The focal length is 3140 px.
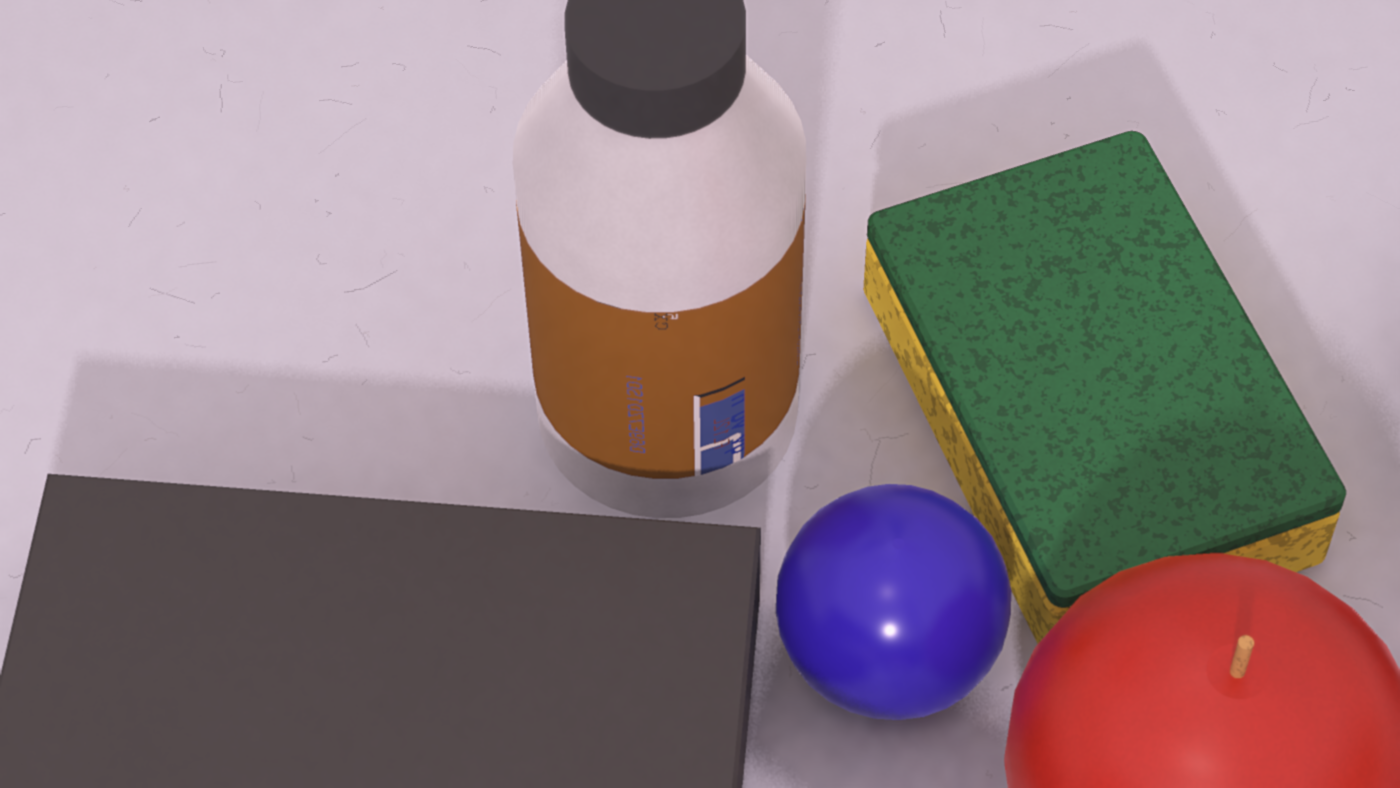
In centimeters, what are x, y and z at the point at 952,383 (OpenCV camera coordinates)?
(4.7, -0.2, 59.1)

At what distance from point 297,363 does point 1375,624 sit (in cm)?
21.6

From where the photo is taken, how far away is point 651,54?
51.3 centimetres

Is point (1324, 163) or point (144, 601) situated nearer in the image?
point (144, 601)

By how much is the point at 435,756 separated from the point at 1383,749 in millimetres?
161

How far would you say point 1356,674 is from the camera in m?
0.52

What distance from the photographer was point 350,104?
660mm

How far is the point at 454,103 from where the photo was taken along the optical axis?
25.96 inches

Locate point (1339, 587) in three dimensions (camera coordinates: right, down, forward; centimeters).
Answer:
(12.1, 3.7, 59.6)

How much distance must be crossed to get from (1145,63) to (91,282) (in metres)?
0.22

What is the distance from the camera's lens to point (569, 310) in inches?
21.84

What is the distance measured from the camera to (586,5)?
51.9 cm

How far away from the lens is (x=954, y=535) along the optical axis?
0.56 metres

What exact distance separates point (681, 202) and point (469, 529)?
80mm

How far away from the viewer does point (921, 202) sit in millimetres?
613

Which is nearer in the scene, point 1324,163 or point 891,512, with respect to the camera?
point 891,512

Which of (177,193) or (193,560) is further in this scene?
(177,193)

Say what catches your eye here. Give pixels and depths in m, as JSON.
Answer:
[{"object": "ball", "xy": [893, 602], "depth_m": 0.550}]
